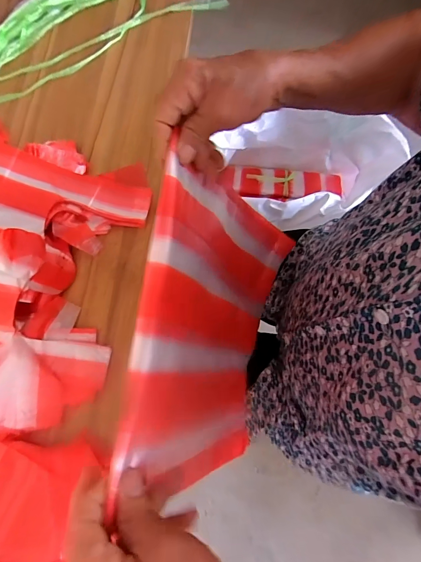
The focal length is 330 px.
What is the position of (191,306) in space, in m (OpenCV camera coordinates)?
(-0.017, 0.022, 0.290)

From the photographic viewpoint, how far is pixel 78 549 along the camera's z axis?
175 mm

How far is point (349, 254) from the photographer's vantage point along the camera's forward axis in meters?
0.339

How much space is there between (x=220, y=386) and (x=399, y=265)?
229 millimetres

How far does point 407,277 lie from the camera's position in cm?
26.6

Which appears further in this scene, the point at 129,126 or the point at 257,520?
the point at 257,520

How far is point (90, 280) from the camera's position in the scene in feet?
1.555

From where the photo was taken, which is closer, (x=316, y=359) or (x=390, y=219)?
(x=390, y=219)

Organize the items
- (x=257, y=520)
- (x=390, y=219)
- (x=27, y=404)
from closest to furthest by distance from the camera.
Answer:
1. (x=390, y=219)
2. (x=27, y=404)
3. (x=257, y=520)

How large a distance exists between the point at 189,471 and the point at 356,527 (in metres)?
0.707

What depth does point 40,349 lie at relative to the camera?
421 mm

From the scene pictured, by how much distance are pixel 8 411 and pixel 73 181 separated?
0.324 meters

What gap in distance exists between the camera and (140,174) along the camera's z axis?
509 millimetres

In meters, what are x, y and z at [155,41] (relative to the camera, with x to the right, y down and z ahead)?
(-0.103, -0.446, 0.608)

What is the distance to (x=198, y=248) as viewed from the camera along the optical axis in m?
0.282

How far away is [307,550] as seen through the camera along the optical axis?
2.378ft

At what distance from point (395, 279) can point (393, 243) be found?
0.106 ft

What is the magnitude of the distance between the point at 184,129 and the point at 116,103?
0.431 meters

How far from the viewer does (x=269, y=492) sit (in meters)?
0.788

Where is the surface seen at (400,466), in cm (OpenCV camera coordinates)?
(15.6, 15.2, 26.8)

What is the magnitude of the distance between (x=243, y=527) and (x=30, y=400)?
1.961 feet

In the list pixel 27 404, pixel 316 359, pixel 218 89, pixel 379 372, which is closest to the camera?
pixel 218 89

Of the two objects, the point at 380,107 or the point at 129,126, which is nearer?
the point at 380,107
